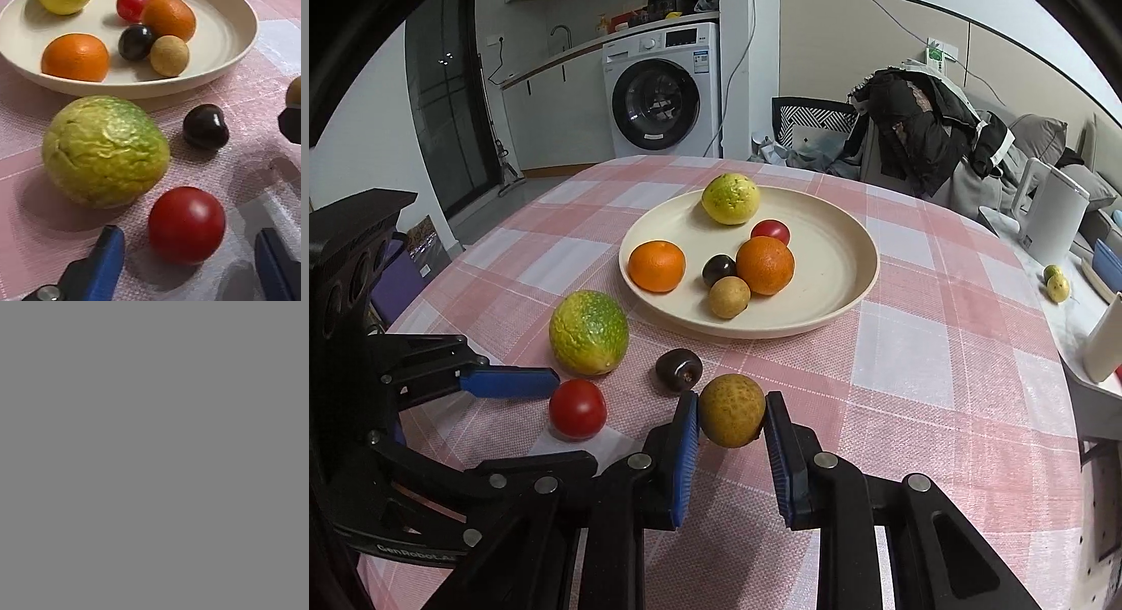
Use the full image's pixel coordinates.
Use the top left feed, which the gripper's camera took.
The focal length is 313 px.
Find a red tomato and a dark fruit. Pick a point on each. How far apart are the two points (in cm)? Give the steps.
Red tomato: pixel (186, 225), depth ≈ 11.5 cm
Dark fruit: pixel (206, 126), depth ≈ 15.7 cm
Gap in the image plane ≈ 4.1 cm
Depth gap = 15.7 - 11.5 = 4.2 cm
Distance = √(gap in the image plane² + depth gap²) = √(4.1² + 4.2²) = 5.9 cm
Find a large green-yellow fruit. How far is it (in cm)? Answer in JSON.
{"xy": [106, 152], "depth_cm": 11.0}
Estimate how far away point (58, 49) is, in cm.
15.5
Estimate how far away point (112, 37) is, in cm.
22.1
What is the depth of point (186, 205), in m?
0.12
